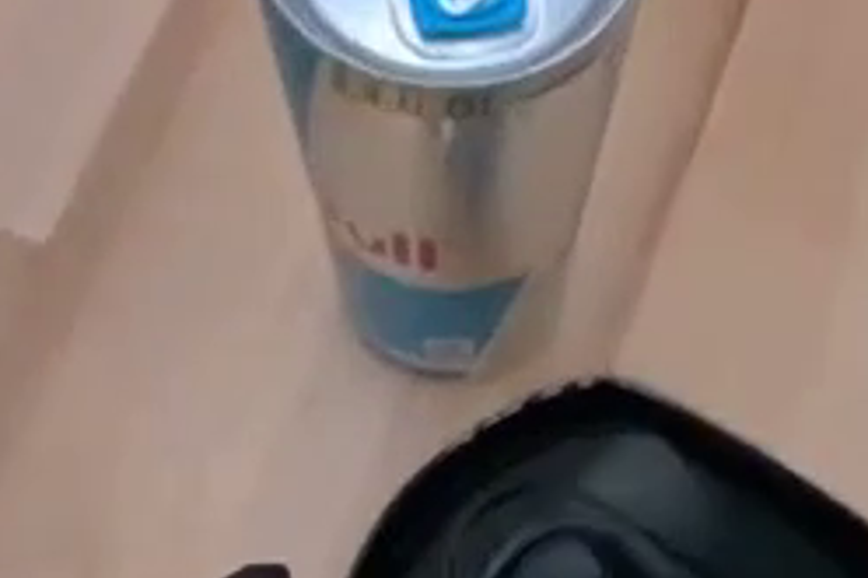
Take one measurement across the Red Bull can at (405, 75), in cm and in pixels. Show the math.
True span ≈ 4.6 cm
Edges: (281, 75), (617, 75)
Span in the image = 617 - 281 = 336 px
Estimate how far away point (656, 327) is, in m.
0.28
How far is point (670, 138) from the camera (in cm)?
28.8
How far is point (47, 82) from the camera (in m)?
0.28
